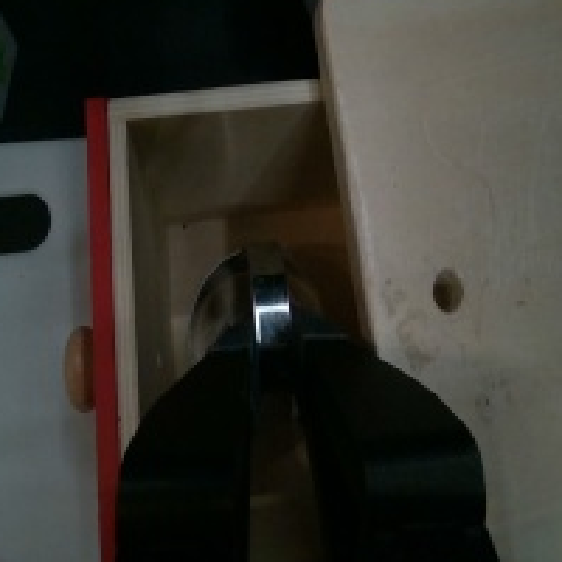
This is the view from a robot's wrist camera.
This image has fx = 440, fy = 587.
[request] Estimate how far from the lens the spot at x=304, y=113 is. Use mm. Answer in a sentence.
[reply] The camera is 148 mm from the spot at x=304, y=113.
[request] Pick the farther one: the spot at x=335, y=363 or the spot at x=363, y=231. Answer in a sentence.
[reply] The spot at x=363, y=231 is more distant.
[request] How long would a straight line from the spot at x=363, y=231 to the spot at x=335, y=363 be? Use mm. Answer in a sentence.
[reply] The distance is about 33 mm.
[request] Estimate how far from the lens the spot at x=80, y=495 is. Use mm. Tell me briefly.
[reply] Maybe 199 mm.
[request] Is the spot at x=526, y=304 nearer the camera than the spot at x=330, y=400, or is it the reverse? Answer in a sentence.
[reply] The spot at x=330, y=400 is in front.
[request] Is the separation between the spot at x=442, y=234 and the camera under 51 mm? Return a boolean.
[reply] false
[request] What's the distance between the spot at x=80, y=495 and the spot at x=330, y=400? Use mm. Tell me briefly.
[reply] Around 160 mm.
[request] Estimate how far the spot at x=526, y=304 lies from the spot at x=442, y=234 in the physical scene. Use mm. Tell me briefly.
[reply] About 27 mm.
